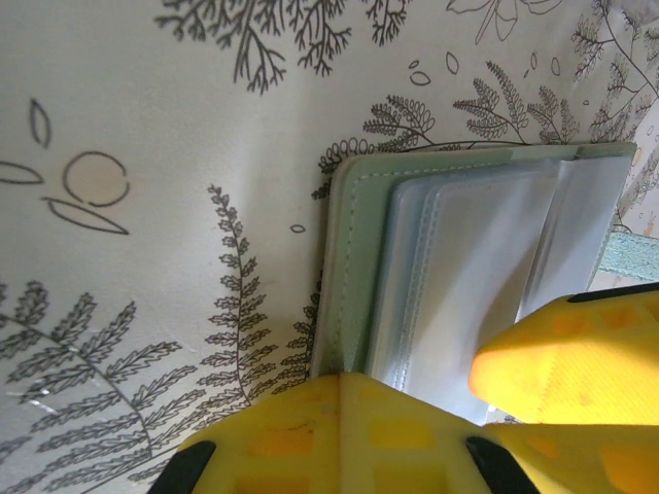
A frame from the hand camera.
Between pixel (341, 333) and pixel (186, 267), the lens is nearest to pixel (186, 267).
The straight-line distance between pixel (404, 77) and pixel (382, 191) is 0.023 meters.
Pixel (48, 472) appears at a camera distance of 0.060 meters.
From the viewpoint of this photo, pixel (382, 191) is 0.079 meters away.
